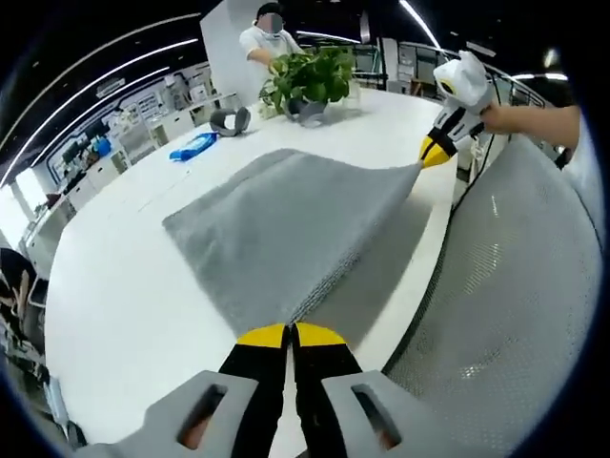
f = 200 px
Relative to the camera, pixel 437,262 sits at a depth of 228 mm.
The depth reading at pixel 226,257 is 254 mm.
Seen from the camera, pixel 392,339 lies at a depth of 171 mm.
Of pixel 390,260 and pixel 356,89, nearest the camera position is pixel 390,260.
